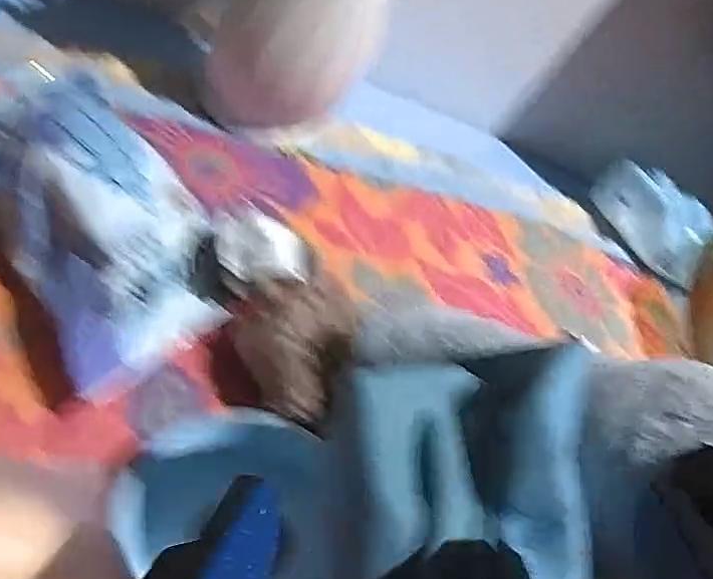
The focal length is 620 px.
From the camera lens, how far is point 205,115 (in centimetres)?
33.2

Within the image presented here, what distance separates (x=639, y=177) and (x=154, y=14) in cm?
41.4

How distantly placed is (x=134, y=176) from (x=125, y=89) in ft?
0.476

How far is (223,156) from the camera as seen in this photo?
307 mm

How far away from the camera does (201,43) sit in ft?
1.301

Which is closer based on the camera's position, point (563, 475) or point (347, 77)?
point (563, 475)

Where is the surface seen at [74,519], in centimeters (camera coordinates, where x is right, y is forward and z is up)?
(-8.5, 15.8, -6.5)

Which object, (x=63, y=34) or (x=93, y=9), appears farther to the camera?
(x=93, y=9)

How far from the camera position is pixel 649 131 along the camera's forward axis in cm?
56.6

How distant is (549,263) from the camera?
401mm

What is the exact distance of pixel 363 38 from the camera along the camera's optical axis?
30.4 cm

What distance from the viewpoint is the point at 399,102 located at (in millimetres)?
491

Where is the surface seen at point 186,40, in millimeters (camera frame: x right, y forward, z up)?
(-122, 392, 171)

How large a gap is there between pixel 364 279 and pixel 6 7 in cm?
29.3

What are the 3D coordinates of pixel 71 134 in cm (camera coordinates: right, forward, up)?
(-9.6, 18.7, 5.2)

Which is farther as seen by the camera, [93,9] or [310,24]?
[93,9]

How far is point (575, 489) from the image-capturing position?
147 mm

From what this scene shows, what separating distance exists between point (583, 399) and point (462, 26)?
383 millimetres

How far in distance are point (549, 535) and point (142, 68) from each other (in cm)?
33.0

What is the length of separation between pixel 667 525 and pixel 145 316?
0.160m

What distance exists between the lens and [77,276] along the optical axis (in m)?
0.180

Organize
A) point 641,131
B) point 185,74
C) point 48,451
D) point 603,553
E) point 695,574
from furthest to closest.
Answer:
point 641,131 > point 185,74 > point 48,451 > point 603,553 > point 695,574

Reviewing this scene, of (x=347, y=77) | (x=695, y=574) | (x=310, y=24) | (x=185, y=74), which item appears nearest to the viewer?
(x=695, y=574)
